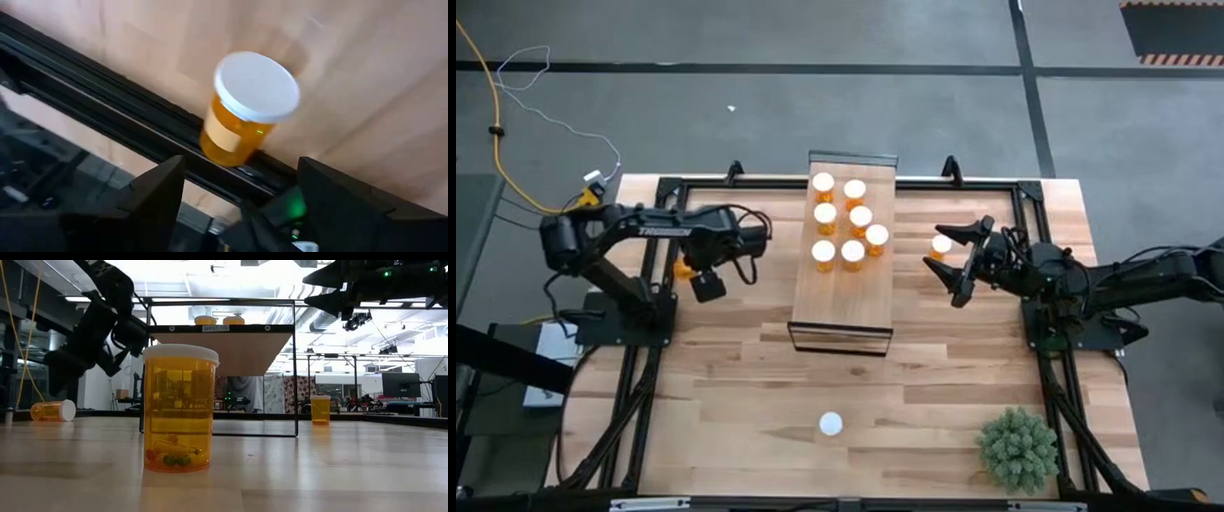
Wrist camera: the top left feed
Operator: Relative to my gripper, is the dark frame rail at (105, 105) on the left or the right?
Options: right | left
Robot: left
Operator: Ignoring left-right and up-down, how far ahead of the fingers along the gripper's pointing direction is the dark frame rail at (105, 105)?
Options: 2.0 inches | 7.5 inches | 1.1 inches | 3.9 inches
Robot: 3.9 inches
